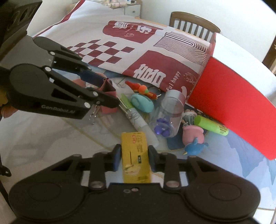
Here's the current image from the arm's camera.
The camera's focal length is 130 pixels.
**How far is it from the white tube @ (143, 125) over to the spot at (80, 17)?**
The distance is about 79.2 cm.

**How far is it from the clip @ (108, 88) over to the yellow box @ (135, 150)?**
Looks like 9.3 cm.

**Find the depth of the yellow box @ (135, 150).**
Approximately 13.3 cm.

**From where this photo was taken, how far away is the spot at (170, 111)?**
Approximately 18.5 cm.

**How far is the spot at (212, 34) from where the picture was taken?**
Maybe 81.1 cm.

